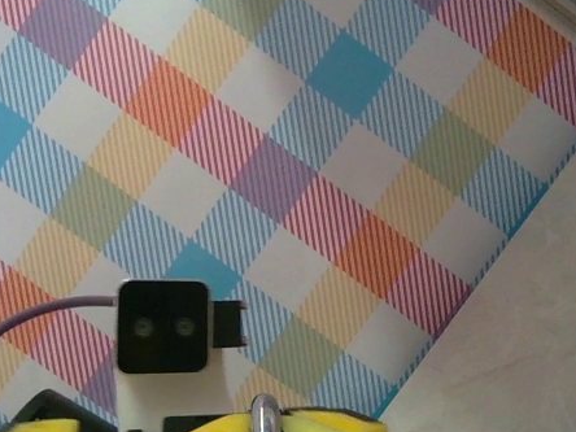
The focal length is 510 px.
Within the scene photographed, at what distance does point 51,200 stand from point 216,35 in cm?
31.4

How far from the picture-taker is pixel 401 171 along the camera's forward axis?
0.710 meters

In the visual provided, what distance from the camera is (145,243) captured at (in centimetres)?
68.0

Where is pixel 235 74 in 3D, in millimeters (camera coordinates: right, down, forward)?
(-71, -189, 696)

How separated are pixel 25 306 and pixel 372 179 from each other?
1.654 ft

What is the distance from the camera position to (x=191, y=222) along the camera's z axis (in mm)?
685

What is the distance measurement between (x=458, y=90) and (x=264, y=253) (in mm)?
346

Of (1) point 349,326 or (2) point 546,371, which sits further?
(1) point 349,326

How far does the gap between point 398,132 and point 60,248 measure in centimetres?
48.5

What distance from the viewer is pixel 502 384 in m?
0.483

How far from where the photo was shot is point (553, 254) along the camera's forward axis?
56.0 centimetres

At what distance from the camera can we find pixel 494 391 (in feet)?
1.592

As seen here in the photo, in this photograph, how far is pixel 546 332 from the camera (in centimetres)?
47.9

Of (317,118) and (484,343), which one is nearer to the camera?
(484,343)

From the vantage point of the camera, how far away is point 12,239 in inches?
26.24

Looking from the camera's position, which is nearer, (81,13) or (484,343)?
(484,343)

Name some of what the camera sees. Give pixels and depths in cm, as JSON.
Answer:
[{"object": "key", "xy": [261, 430], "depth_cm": 7.9}]

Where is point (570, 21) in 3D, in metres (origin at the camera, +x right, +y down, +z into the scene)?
(0.379, -0.261, 0.725)
